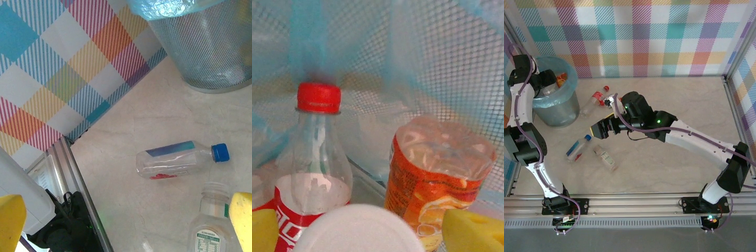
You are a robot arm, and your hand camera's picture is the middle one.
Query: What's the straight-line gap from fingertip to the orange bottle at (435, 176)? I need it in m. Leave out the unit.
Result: 0.057
